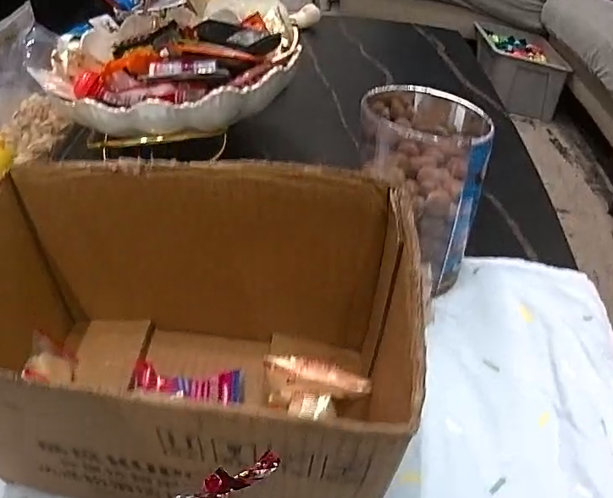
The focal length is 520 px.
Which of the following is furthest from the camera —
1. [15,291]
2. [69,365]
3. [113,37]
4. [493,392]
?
[113,37]

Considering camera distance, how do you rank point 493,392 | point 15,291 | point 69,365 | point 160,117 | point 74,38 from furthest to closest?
point 74,38 → point 160,117 → point 493,392 → point 69,365 → point 15,291

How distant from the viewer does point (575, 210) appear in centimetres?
124.6

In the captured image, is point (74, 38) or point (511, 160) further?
point (74, 38)

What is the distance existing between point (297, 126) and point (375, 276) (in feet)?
1.166

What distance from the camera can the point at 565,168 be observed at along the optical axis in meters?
1.395

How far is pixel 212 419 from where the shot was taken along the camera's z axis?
0.552ft

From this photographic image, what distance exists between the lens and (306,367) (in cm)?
30.5

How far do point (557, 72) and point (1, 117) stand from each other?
1565 millimetres

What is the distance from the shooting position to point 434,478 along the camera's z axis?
0.303 metres

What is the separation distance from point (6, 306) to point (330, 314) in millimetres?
208

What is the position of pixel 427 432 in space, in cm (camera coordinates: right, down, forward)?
(8.5, 11.6, 32.7)

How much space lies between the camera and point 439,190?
362mm

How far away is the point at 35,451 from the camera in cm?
21.8

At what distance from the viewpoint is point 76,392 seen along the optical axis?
0.168 meters

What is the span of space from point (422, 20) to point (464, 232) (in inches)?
63.10

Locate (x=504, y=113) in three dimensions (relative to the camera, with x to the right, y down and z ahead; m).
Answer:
(0.290, -0.205, 0.704)

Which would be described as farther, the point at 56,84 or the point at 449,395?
the point at 56,84

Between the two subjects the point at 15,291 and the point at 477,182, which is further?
the point at 477,182

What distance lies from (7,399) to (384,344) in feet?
0.637

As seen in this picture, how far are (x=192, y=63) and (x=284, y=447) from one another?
40.5 cm

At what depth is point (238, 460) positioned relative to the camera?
18.7cm

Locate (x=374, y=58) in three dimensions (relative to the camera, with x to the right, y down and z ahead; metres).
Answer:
(0.123, -0.316, 0.821)
